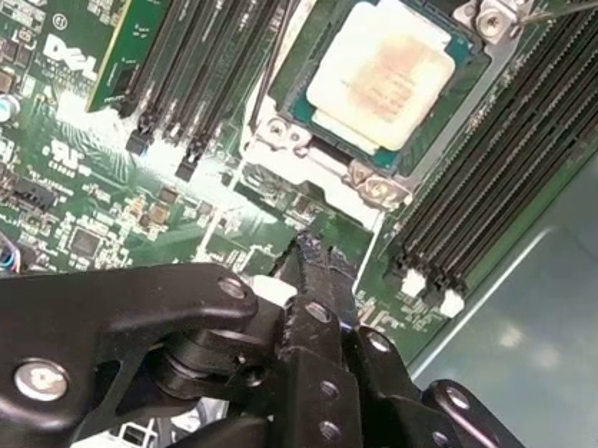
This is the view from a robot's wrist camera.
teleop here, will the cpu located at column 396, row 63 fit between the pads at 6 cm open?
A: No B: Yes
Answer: B: Yes
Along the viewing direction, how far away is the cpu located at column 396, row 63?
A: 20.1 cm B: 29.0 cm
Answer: A: 20.1 cm
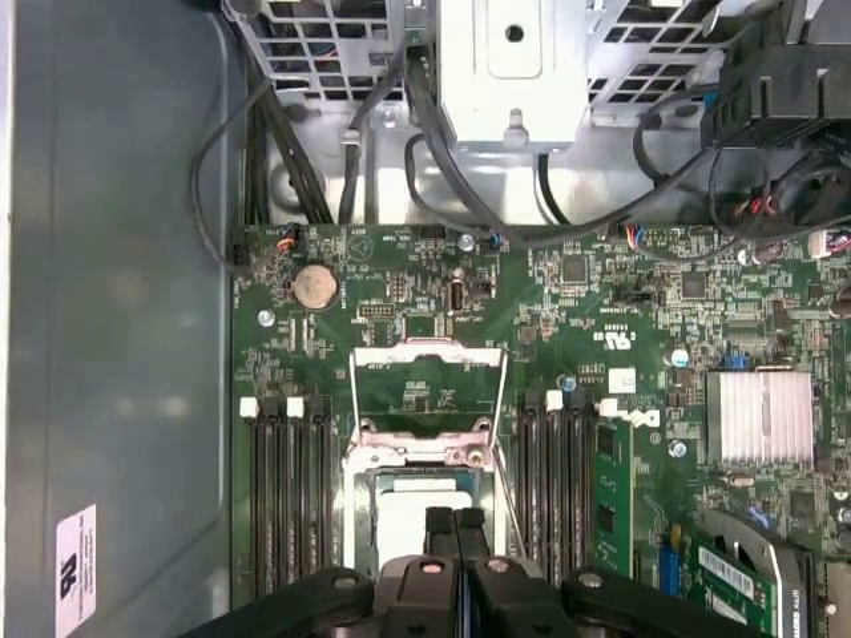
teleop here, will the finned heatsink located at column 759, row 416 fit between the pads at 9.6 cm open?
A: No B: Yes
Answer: B: Yes
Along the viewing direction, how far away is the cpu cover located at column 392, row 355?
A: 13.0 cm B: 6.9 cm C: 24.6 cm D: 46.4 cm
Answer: C: 24.6 cm
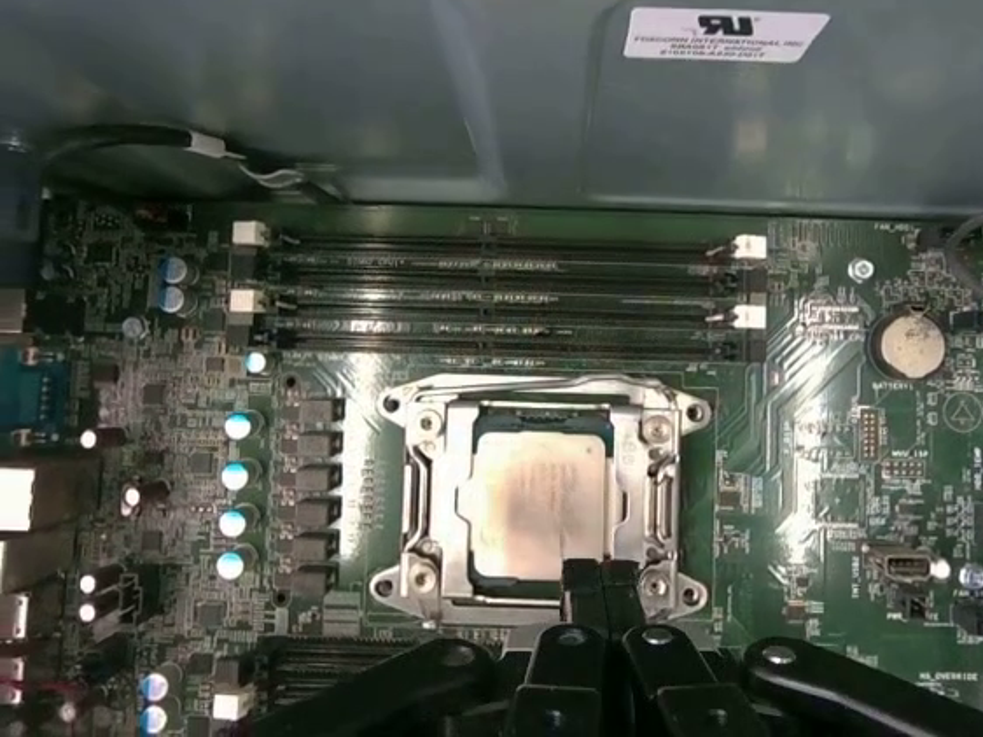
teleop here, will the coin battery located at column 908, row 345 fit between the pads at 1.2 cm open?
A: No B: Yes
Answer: A: No
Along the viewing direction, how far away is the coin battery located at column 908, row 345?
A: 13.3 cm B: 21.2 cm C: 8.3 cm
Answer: B: 21.2 cm
